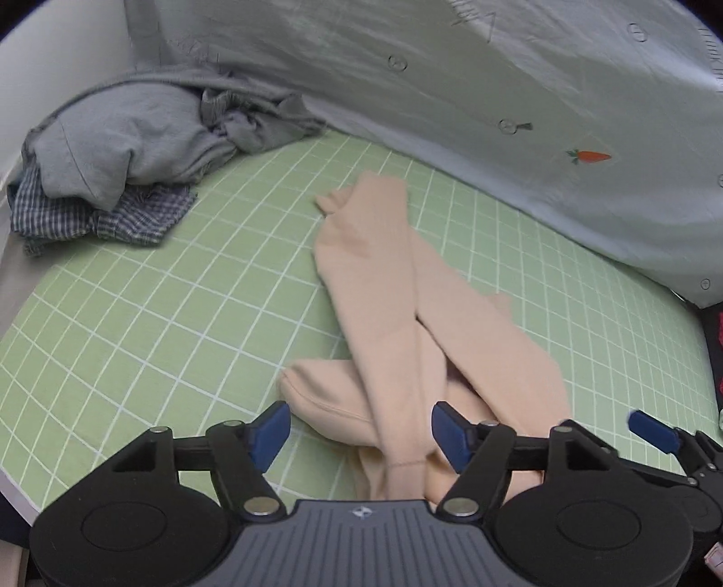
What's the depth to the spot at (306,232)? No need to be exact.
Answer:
373 millimeters
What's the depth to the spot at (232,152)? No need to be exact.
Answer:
411 millimeters
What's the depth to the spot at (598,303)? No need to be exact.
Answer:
421 millimeters
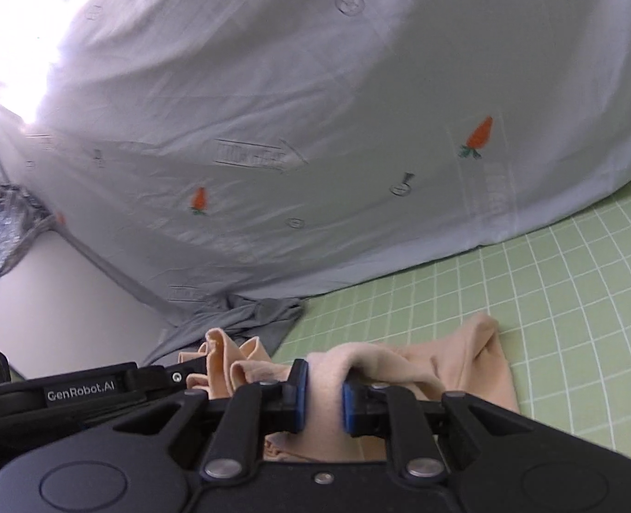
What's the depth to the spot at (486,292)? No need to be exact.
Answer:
409 millimeters
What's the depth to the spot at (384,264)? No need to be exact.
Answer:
583 millimeters
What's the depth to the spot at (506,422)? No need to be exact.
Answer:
64 millimeters
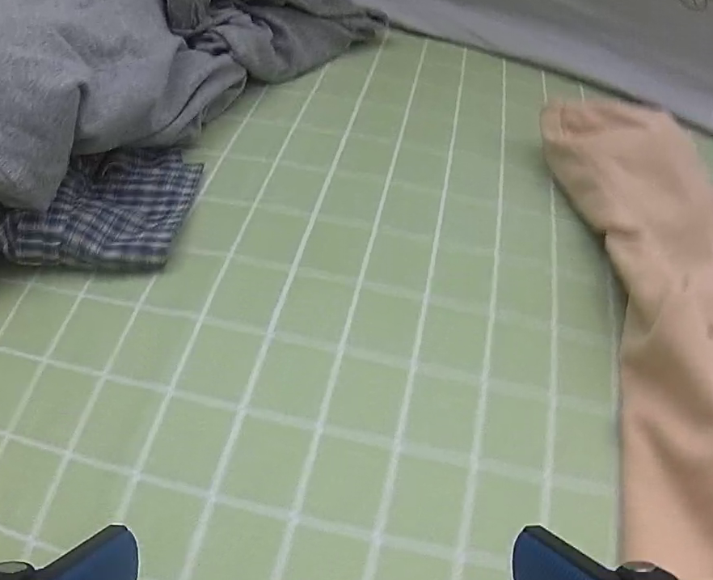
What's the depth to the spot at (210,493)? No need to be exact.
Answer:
257 millimeters
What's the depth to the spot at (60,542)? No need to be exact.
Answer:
233 millimeters
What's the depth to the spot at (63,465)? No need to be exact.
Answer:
258 millimeters
